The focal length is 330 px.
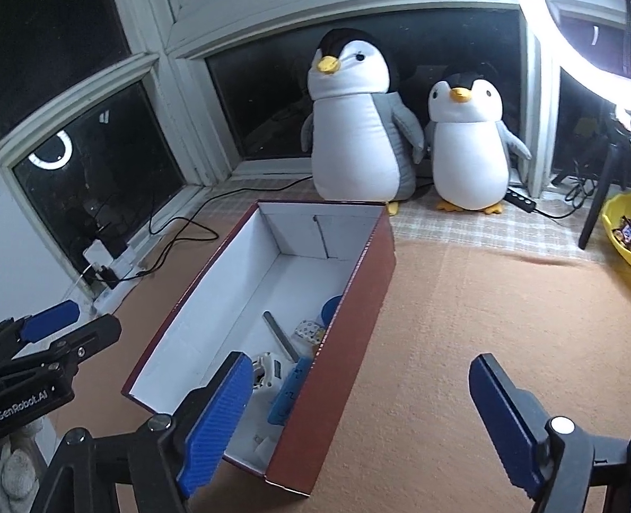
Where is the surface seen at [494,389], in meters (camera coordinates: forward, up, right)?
(0.083, -0.041, 0.053)

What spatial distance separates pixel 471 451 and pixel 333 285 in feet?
0.90

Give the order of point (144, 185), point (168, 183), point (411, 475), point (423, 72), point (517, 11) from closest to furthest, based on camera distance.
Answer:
point (411, 475), point (517, 11), point (423, 72), point (144, 185), point (168, 183)

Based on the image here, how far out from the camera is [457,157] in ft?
1.39

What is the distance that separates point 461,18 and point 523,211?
33.3 cm

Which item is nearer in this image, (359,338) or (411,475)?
(411,475)

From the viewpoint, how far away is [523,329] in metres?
0.31

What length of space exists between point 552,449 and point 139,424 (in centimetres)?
45.9

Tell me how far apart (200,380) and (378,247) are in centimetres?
27.6

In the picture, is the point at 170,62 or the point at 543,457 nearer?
the point at 543,457

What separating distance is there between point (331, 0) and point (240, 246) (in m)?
0.40

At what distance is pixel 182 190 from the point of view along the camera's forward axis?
2.587 feet

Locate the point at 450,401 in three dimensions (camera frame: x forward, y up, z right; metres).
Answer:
(0.282, -0.144, 0.131)

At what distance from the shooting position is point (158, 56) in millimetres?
575

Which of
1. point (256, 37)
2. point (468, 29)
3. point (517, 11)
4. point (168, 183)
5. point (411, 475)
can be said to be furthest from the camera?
point (168, 183)

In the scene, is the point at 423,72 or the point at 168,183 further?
the point at 168,183

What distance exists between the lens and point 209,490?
27.4cm

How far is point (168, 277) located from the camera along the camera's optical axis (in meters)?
0.57

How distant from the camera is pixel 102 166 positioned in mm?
583

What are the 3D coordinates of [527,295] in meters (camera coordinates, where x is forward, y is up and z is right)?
(0.338, -0.047, 0.258)

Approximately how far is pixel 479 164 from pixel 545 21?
23.2 centimetres

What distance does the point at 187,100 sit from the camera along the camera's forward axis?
26.32 inches

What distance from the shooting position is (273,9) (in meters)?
0.44
